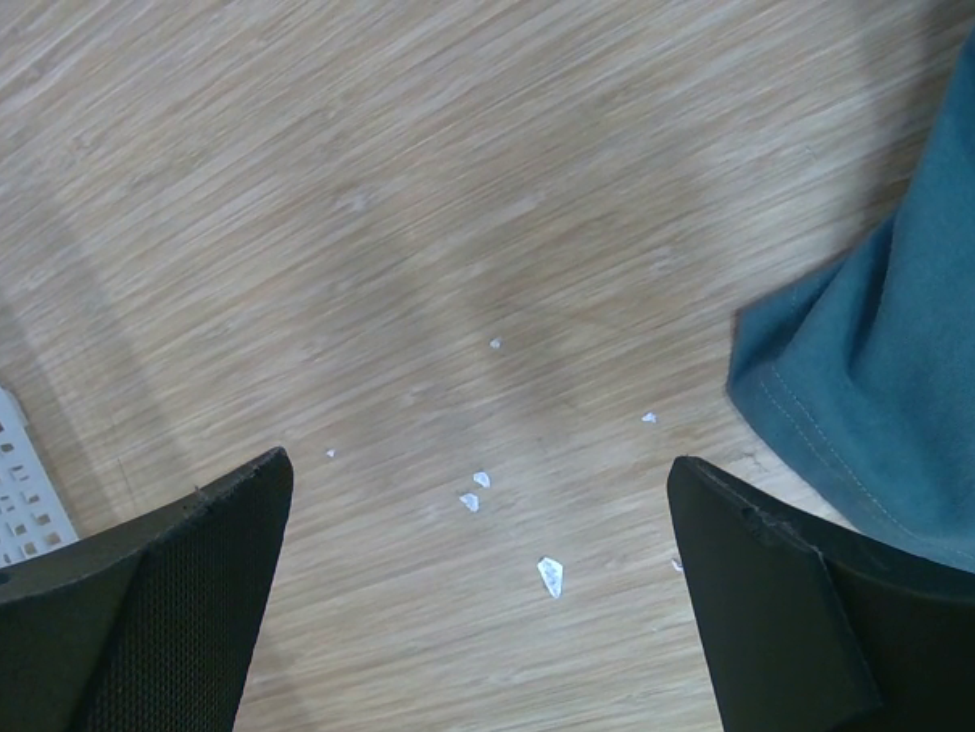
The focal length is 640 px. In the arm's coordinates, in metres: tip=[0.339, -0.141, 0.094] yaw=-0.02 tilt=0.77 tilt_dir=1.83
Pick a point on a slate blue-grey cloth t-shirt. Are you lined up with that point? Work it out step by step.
Slate blue-grey cloth t-shirt: pixel (872, 371)
Spot straight below the gripper: (544, 409)
Error right in the image: about 0.100 m
Error up in the image: about 0.019 m
Image right, in the arm's axes = (cos(yaw), sin(yaw)) = (cos(-0.02), sin(-0.02)) = (1.000, -0.020)
Image up, in the arm's axes = (-sin(yaw), cos(yaw)) = (0.020, 1.000)
Move = error right * image right + error up * image up = 0.100 * (1.000, -0.020) + 0.019 * (0.020, 1.000) = (0.100, 0.017) m
New position = tip + move = (0.339, -0.141) + (0.100, 0.017) = (0.439, -0.124) m
Length of the move = sqrt(0.100^2 + 0.017^2) = 0.101 m
Lined up (within 0.02 m)? 0.101 >= 0.02, so no
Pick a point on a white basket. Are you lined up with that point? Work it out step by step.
White basket: pixel (26, 524)
Spot straight below the gripper: (544, 409)
Error right in the image: about -0.212 m
Error up in the image: about -0.054 m
Image right, in the arm's axes = (cos(yaw), sin(yaw)) = (cos(-0.02), sin(-0.02)) = (1.000, -0.020)
Image up, in the arm's axes = (-sin(yaw), cos(yaw)) = (0.020, 1.000)
Move = error right * image right + error up * image up = -0.212 * (1.000, -0.020) + (-0.054) * (0.020, 1.000) = (-0.213, -0.050) m
New position = tip + move = (0.339, -0.141) + (-0.213, -0.050) = (0.126, -0.191) m
Length of the move = sqrt((-0.213)^2 + (-0.050)^2) = 0.219 m
Lined up (within 0.02 m)? 0.219 >= 0.02, so no
